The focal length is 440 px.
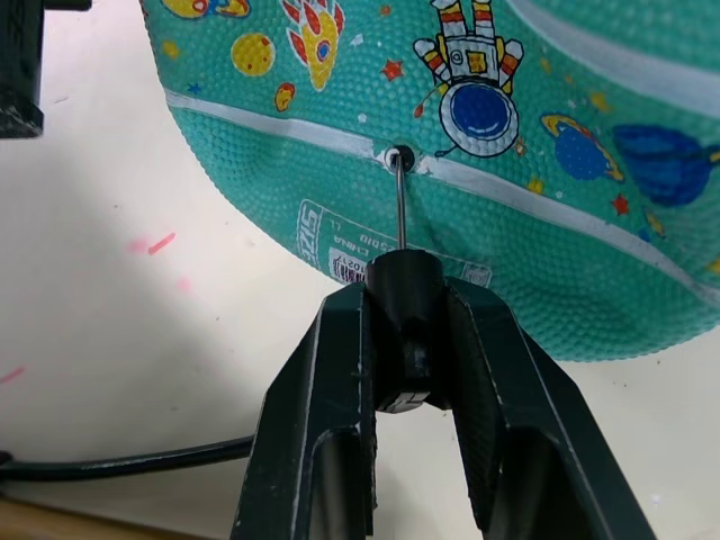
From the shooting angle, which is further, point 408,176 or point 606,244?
point 408,176

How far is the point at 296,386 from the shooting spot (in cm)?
6.8

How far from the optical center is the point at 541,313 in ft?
0.336

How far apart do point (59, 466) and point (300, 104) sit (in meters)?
0.187

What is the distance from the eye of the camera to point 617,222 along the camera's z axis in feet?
0.287

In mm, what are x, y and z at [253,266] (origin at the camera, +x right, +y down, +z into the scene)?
(-49, 0, 205)

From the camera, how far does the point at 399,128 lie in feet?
0.373

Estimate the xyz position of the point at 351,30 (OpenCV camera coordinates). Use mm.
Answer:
(-2, -62, 115)

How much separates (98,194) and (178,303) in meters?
0.071

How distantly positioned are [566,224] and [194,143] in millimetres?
107

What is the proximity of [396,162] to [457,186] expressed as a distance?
0.056ft

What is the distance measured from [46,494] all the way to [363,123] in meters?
0.207

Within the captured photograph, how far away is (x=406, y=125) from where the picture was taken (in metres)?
0.113

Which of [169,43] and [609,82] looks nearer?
[609,82]

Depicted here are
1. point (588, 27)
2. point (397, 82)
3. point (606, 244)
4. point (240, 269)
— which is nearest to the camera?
point (588, 27)

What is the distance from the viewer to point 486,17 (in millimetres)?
96

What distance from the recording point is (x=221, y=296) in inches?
8.01

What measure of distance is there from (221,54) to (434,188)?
72 millimetres

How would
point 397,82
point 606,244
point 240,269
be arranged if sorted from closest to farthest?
1. point 606,244
2. point 397,82
3. point 240,269

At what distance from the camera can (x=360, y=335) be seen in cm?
7.5

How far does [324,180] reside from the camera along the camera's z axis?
0.414ft

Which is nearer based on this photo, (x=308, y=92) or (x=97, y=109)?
(x=308, y=92)

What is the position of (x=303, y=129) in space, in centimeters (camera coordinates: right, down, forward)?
(-1.6, -4.0, 12.7)
